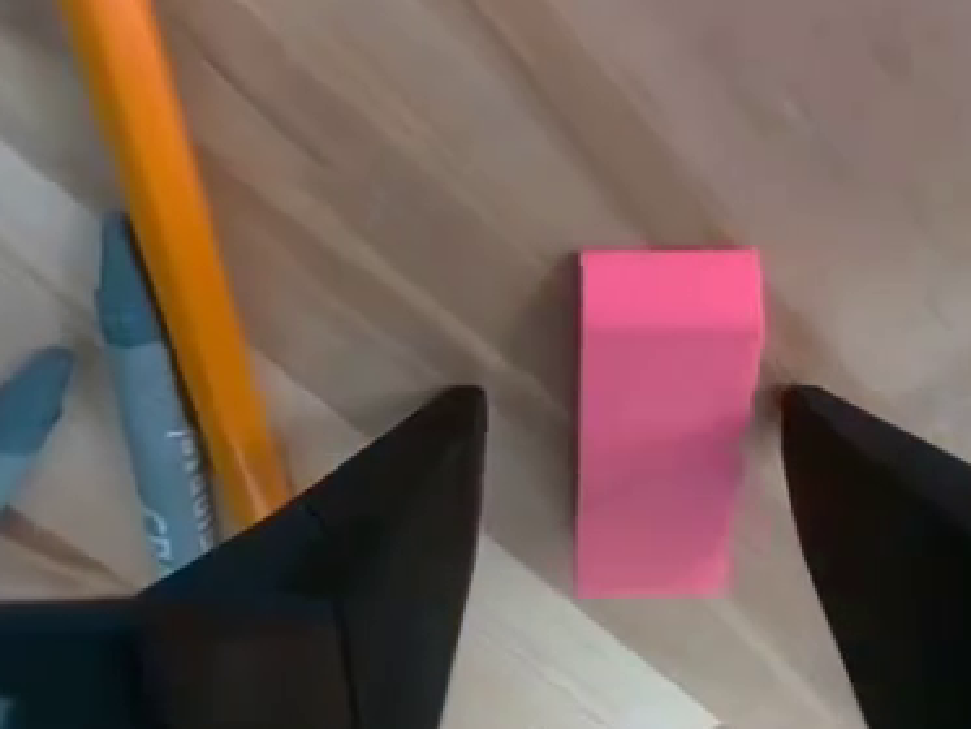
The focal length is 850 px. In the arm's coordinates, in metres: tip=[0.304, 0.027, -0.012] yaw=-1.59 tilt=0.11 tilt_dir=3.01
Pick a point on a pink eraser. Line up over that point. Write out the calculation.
Pink eraser: at (667, 456)
Going straight down, the gripper lands at: (641, 422)
Gap right in the picture ≈ 0.003 m
Gap up in the picture ≈ -0.002 m
Picture right, in the arm's axes = (cos(yaw), sin(yaw)) = (cos(-1.59), sin(-1.59)) = (-0.019, -1.000)
Picture up, in the arm's axes = (-sin(yaw), cos(yaw)) = (1.000, -0.019)
Move = gap right × picture right + gap up × picture up = 0.003 × (-0.019, -1.000) + (-0.002) × (1.000, -0.019) = (-0.002, -0.003) m
Target = tip + move = (0.304, 0.027) + (-0.002, -0.003) = (0.302, 0.024) m
Distance to move = √((-0.002)² + (-0.003)²) = 0.004 m
Lined up before moving (within 0.02 m)? 0.004 < 0.02, so yes
